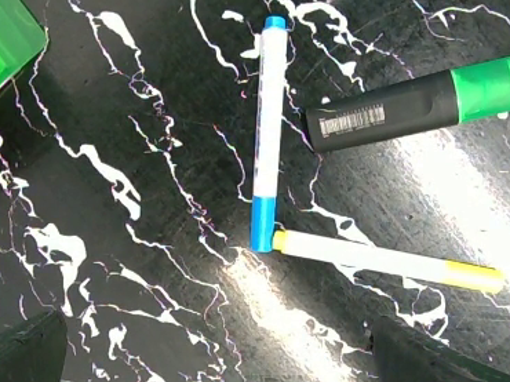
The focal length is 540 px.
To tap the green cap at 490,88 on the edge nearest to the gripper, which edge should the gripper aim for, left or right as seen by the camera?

left

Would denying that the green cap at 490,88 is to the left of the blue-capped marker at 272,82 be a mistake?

no

